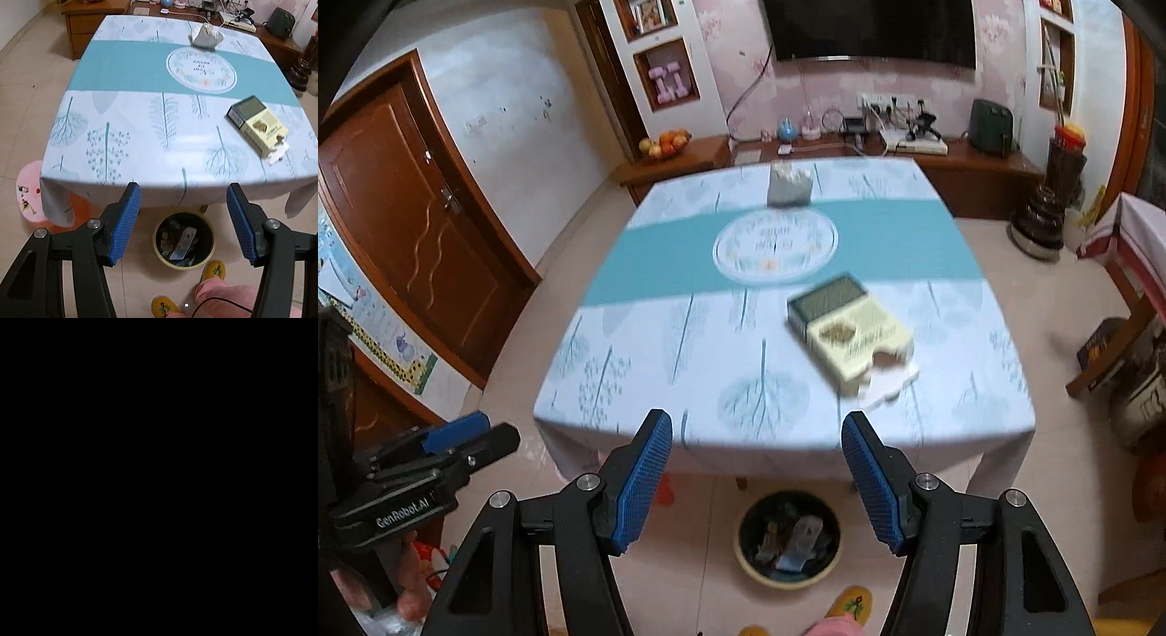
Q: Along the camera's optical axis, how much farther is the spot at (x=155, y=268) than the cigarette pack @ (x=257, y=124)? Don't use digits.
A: Forty-seven centimetres
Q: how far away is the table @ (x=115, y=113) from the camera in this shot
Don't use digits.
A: Thirty-eight centimetres
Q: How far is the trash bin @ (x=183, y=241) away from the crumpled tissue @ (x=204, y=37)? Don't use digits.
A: Seventy-eight centimetres
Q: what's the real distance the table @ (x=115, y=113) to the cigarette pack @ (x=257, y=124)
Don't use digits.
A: Thirty centimetres
